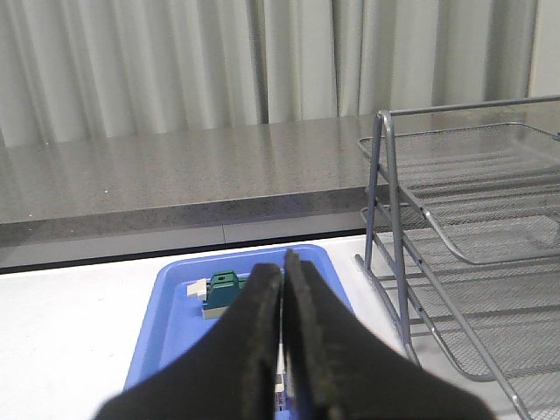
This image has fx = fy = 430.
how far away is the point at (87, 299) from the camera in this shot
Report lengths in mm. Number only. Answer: 651
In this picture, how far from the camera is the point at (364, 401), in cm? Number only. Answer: 6.0
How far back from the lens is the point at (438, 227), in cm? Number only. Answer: 39.3
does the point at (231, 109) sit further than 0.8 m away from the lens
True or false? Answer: true
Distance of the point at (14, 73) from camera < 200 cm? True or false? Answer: true
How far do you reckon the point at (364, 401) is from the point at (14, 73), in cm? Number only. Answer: 140.1
